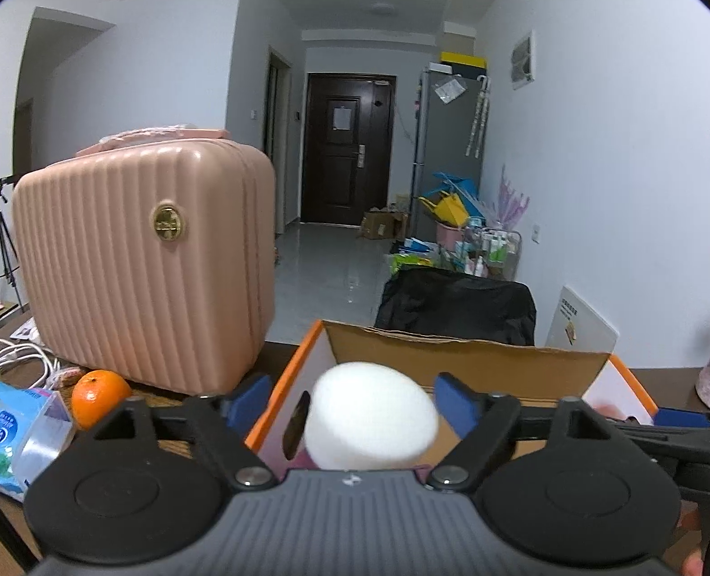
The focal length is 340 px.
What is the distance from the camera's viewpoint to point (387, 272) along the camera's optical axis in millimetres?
3001

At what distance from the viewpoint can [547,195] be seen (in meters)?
1.396

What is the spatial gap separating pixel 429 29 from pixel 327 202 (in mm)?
2727

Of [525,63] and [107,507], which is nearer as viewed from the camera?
[107,507]

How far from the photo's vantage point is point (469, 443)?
2.82 inches

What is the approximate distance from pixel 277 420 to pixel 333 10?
409.2 centimetres

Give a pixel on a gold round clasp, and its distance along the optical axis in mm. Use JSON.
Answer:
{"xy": [168, 222], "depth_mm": 216}

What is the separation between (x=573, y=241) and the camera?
45.78 inches

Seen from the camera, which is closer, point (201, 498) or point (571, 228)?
point (201, 498)

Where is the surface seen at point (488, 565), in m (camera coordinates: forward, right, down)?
(0.034, 0.020, 0.041)

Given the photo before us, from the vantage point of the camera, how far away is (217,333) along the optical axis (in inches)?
9.99

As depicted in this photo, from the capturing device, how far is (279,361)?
1.221ft

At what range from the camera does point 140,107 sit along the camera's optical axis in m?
2.065

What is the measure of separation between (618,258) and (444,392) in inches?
43.38

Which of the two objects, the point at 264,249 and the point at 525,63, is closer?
the point at 264,249

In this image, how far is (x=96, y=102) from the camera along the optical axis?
2.021 m

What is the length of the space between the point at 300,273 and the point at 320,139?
2.310 meters

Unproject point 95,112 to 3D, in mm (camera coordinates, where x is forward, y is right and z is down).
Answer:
(2058, -2354, -1616)
